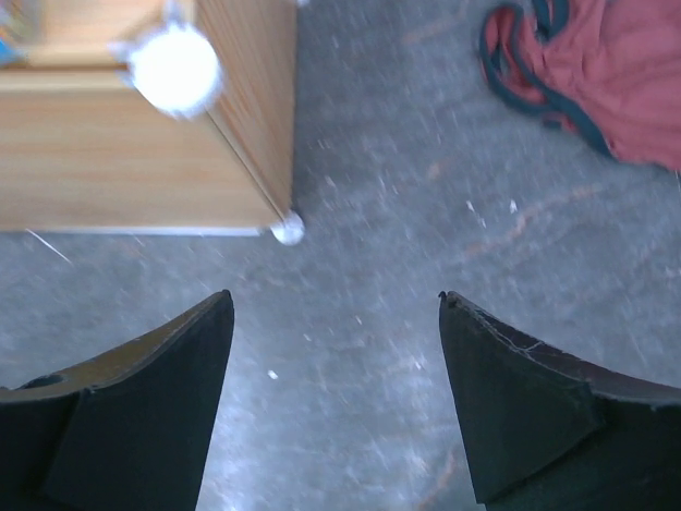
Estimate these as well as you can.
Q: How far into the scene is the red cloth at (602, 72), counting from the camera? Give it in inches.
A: Looks like 18.0 inches.
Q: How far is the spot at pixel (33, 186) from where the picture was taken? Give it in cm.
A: 33.6 centimetres, roughly.
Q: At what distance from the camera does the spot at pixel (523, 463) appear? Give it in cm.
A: That's 8.5 centimetres.
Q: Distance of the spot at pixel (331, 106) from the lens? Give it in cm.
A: Around 50.8 centimetres.
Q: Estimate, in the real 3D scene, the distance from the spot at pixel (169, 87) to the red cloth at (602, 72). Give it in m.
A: Estimated: 0.470 metres.
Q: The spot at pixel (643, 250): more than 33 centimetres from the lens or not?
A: Yes.
